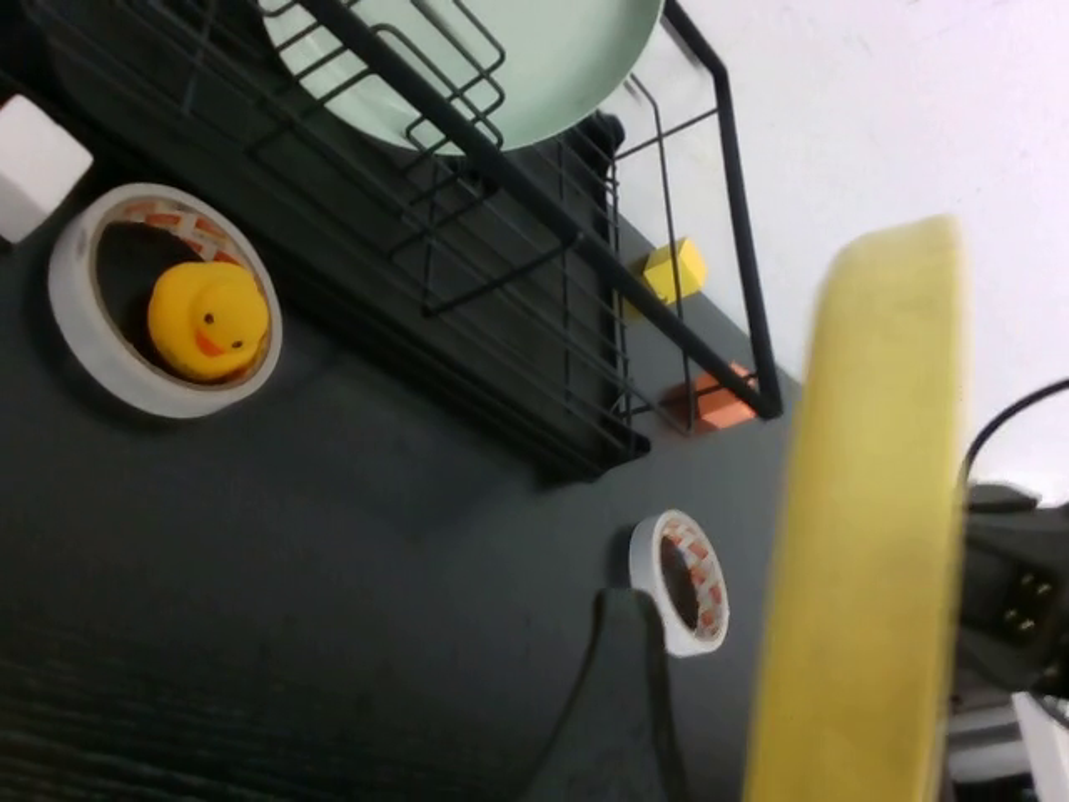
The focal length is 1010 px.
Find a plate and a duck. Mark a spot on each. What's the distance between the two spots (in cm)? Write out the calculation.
Plate: at (531, 62), depth: about 52.5 cm
Duck: at (209, 316), depth: about 38.7 cm
Offset in the image plane: about 19.1 cm
Depth offset = 52.5 - 38.7 = 13.8 cm
Total distance = sqrt(offset in the image plane^2 + depth offset^2) = sqrt(19.1^2 + 13.8^2) = 23.6 cm
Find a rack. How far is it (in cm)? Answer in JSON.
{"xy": [473, 271], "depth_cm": 57.7}
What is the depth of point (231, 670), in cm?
37.7
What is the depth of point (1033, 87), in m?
0.76
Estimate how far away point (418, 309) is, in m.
0.52
